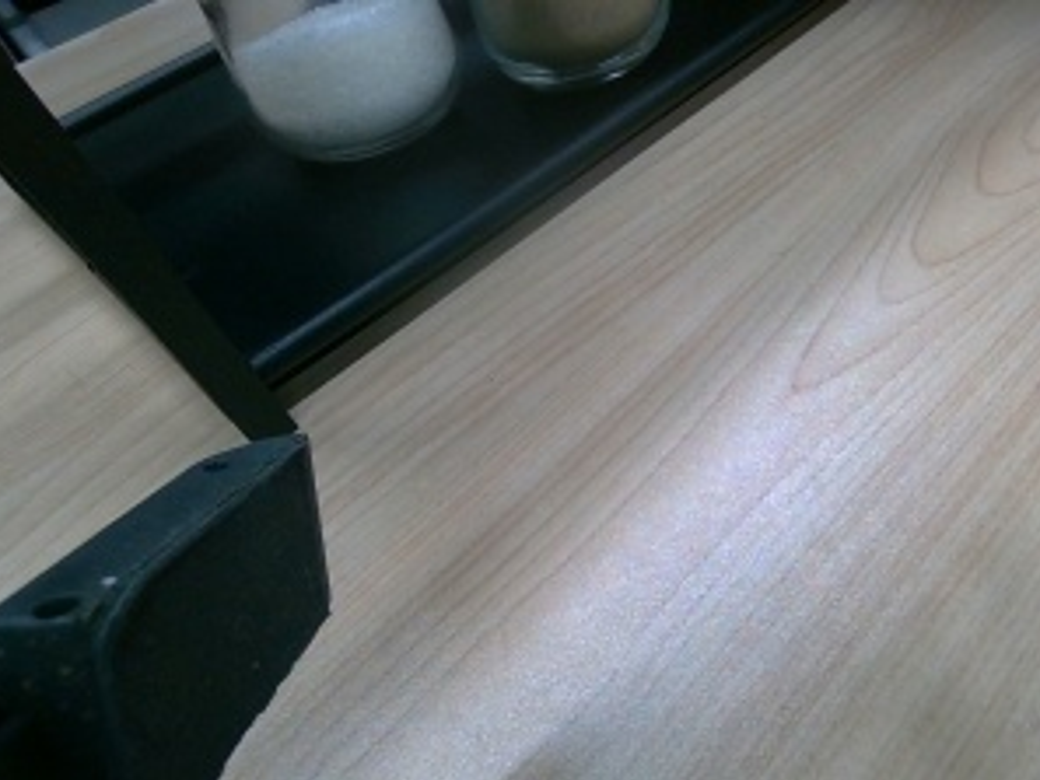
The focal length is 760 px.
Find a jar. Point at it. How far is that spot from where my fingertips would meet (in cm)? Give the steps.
Where the fingertips would meet: at (674, 471), depth ≈ 11.4 cm
Jar: at (337, 61), depth ≈ 20.0 cm
Forward = object depth - fingertip depth = 20.0 - 11.4 = 8.6 cm
Right of the fingertips ≈ -8.1 cm
Down from the fingertips ≈ -10.3 cm
Total distance = sqrt(forward^2 + right^2 + down^2) = sqrt(8.6^2 + (-8.1)^2 + (-10.3)^2) = 15.7 cm
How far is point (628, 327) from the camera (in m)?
0.17
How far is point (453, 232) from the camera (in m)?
0.19
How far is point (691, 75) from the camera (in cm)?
22.0
